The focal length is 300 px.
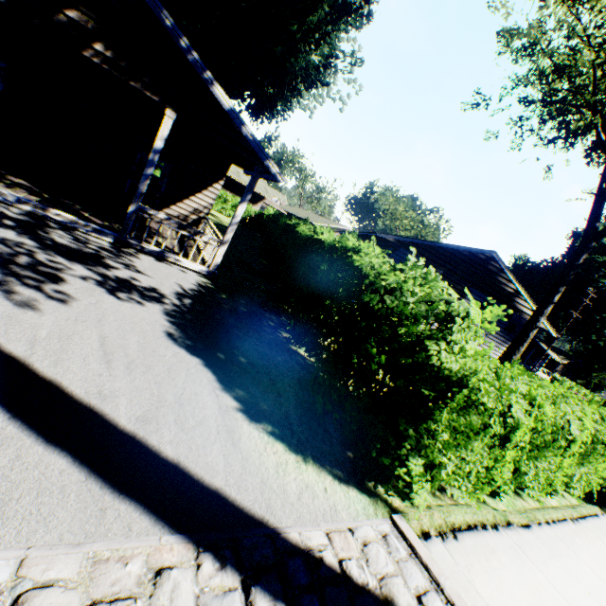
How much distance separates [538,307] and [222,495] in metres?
17.4

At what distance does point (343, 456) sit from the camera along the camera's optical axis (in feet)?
14.8

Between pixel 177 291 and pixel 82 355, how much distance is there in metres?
3.53

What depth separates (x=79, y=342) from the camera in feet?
12.8

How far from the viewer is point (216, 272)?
962 centimetres

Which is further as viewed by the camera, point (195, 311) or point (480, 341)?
point (195, 311)

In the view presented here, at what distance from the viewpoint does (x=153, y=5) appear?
6.16 m

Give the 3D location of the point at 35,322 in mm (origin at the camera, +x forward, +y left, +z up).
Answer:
(3844, 3393, -246)

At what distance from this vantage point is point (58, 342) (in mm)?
3729

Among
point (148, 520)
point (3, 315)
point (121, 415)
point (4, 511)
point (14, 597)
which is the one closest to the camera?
point (14, 597)

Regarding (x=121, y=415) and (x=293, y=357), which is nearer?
(x=121, y=415)

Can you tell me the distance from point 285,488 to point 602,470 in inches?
336

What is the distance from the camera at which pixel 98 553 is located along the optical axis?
82.7 inches

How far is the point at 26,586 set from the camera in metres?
1.79

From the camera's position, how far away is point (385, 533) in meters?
3.56

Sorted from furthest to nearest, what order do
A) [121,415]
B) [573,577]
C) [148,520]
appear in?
[573,577], [121,415], [148,520]

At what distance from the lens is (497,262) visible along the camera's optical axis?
17.2 meters

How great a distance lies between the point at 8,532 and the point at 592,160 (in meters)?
24.2

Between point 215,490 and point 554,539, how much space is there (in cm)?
608

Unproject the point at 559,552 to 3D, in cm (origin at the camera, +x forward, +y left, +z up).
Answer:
(491, -415, -405)

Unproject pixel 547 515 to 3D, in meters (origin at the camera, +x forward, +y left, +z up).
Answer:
(5.91, -4.77, -4.14)

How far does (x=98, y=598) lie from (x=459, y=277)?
1939 cm

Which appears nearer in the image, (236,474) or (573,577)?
(236,474)
